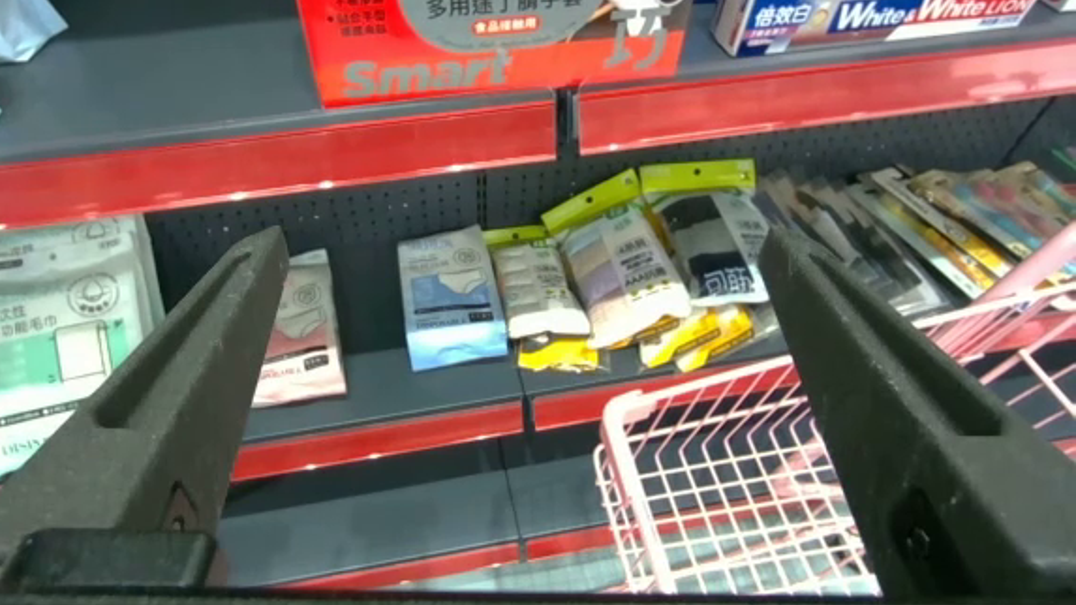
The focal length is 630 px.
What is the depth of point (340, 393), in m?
0.714
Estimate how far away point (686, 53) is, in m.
0.421
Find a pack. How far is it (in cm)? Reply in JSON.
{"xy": [457, 329], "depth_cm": 72.6}
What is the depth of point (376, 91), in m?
0.380
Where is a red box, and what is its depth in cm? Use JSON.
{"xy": [447, 14], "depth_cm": 34.9}
